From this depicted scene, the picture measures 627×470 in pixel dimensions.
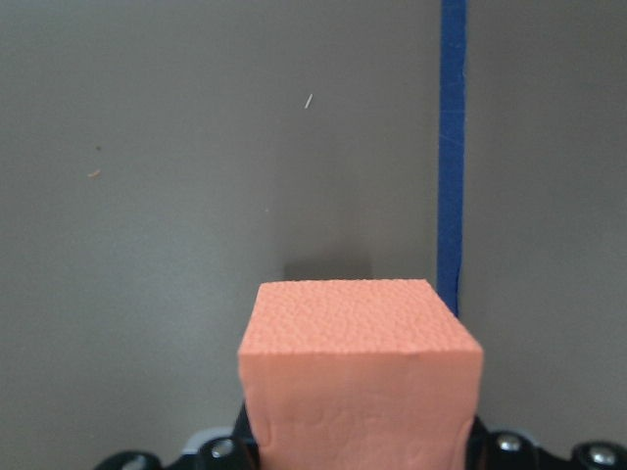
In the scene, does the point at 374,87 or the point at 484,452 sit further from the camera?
the point at 374,87

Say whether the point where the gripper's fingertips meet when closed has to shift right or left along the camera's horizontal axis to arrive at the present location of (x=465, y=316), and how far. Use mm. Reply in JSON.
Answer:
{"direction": "right", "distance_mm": 46}

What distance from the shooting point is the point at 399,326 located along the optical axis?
0.121 m

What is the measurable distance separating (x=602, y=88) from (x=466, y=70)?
5.0 cm

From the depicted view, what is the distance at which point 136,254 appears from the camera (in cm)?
17.2

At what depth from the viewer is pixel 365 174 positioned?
0.552 feet

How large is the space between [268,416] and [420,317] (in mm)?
48

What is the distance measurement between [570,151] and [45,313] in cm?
20.8

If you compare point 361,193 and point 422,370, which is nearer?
point 422,370

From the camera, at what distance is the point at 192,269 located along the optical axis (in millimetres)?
173

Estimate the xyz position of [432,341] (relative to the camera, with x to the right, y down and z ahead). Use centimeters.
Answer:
(2.9, 2.6, 11.3)

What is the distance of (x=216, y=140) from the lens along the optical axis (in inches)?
6.58

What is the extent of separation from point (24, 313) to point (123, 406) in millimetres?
53

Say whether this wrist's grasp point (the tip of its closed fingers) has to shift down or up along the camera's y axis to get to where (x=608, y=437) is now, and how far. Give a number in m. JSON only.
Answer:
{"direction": "down", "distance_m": 0.022}

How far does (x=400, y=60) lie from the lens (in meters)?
0.163

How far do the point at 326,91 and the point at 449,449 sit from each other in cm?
12.1

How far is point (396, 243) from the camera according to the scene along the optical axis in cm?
17.1

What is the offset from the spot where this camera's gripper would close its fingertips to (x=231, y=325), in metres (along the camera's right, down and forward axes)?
(-0.044, -0.023, 0.015)

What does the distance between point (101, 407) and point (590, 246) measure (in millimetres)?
199

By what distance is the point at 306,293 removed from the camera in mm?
143

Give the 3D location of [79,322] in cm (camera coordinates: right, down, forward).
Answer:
(-9.1, 3.3, 17.6)

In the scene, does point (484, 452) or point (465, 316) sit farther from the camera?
point (465, 316)

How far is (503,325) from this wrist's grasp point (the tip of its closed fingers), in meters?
0.066

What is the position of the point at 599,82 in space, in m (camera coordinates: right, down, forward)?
(0.103, -0.056, 0.164)

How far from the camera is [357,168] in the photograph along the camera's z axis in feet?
0.551
